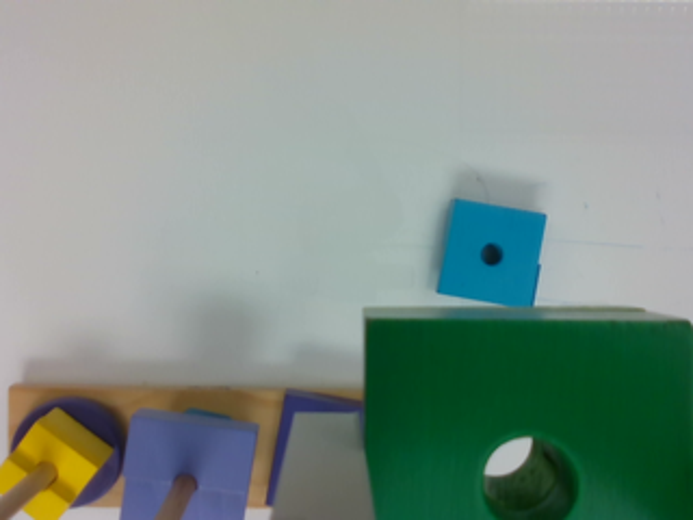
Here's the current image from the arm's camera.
Between the purple square block at 299,401 and the green block at 590,382, how far is it? 0.372 m
Which lies at the greater depth: the blue square block at 494,241 or the green block at 590,382? the blue square block
The blue square block at 494,241 less wide than 0.03 m? Return a boolean. false
